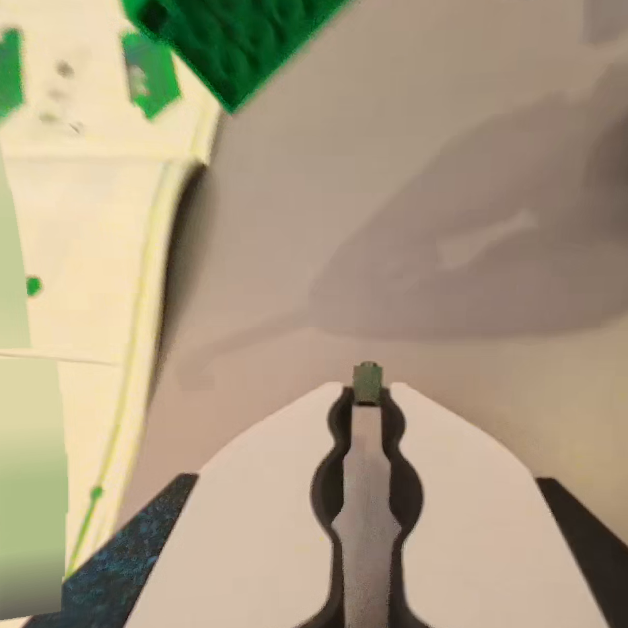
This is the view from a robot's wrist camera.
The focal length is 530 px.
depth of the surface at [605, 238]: 186 mm
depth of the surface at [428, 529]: 77 mm
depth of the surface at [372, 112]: 239 mm
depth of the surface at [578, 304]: 175 mm
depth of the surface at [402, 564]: 71 mm
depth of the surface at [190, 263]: 220 mm
